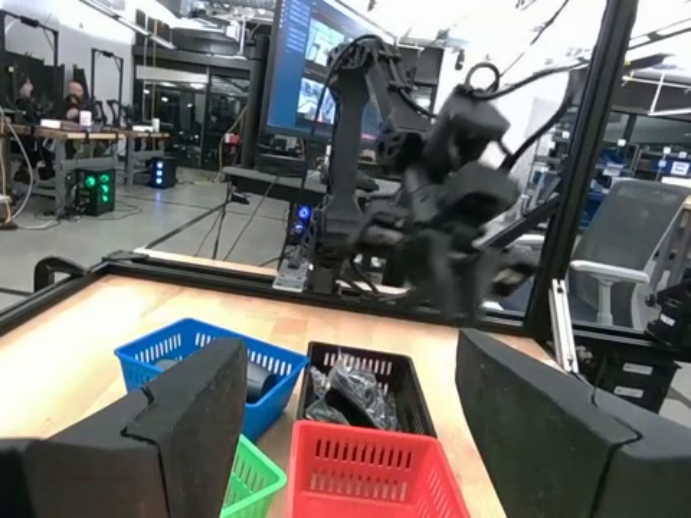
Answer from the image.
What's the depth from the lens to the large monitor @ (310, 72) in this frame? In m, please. Somewhere near 1.301m.
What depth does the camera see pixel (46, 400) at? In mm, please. The depth is 413mm.
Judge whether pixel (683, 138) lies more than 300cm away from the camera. yes
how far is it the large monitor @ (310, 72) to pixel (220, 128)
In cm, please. About 393.7cm, straight-line.
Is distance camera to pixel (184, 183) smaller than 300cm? no
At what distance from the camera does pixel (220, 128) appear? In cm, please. About 493.0cm.
